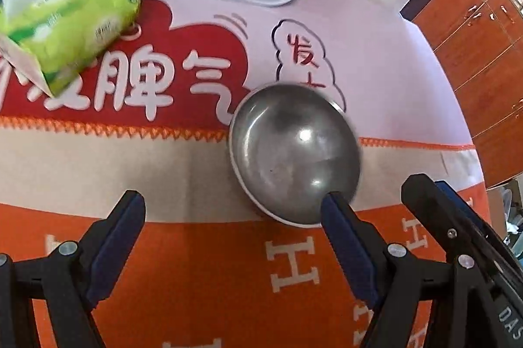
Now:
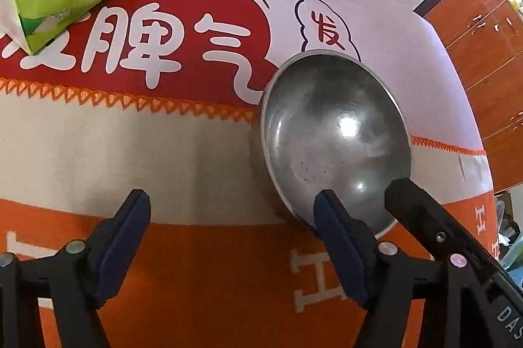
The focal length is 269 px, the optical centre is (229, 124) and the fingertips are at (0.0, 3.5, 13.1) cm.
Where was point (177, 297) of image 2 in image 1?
[174, 280]
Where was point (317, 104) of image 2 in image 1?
[279, 125]
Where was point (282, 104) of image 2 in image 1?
[248, 126]
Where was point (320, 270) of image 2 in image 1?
[292, 258]
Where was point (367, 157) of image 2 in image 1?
[323, 160]
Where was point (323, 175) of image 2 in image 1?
[289, 178]
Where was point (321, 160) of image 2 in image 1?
[287, 167]
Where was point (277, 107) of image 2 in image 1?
[244, 129]
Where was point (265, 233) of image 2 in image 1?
[244, 228]
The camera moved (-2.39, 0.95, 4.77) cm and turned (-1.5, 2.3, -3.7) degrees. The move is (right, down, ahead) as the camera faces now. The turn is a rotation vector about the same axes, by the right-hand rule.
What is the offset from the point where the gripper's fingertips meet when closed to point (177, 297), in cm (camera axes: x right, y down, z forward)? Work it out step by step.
Match in image 1: (174, 280)
Lens distortion: too large to triangulate
Estimated depth ≈ 12.3 cm
Right of the camera ≈ -2.9 cm
Down from the camera ≈ 9.5 cm
From the fingertips = (right, down, depth) − fingertips = (-2.9, 9.5, 12.3) − (0.0, 3.5, 13.1) = (-2.9, 6.0, -0.8) cm
If I closed now, would that point be between the fingertips? no
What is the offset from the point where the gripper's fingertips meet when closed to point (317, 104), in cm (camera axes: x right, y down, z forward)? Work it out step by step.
Match in image 1: (279, 125)
Lens distortion: small
Corrected for the turn = (279, 125) rotated by (1.5, -2.3, 3.7) degrees = (268, 121)
Shift in x = 268 − 317 = -49 px
Pixels from centre = 268 − 229 = 39 px
Depth = (focal length × move right − pixels from centre × move ahead) ÷ shift = (269 × (-2.39) − 39 × 4.77) ÷ (-49) = (-642.91 − 186.03) ÷ (-49) = -828.94 ÷ (-49) = 16.9 cm
Right of the camera ≈ 5.8 cm
Down from the camera ≈ -1.3 cm
From the fingertips = (right, down, depth) − fingertips = (5.8, -1.3, 16.9) − (0.0, 3.5, 13.1) = (5.8, -4.8, 3.8) cm
If I closed now, would that point be between the fingertips? no
